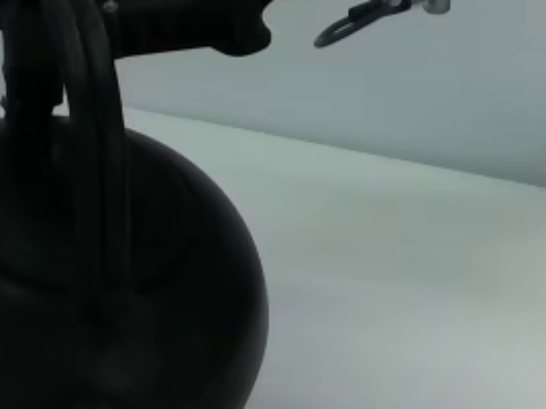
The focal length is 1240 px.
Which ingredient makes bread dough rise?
yeast

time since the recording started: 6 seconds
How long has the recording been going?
6 seconds

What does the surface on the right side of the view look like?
pale, plain and mostly empty

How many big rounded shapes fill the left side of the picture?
There is one big rounded shape.

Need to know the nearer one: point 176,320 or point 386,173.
point 176,320

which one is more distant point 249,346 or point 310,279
point 310,279

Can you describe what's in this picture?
A large, dark rounded object fills the left side, with dark parts along the top and a pale surface and wall behind.

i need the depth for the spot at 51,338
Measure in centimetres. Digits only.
32.9

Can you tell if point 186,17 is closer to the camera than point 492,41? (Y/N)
Y

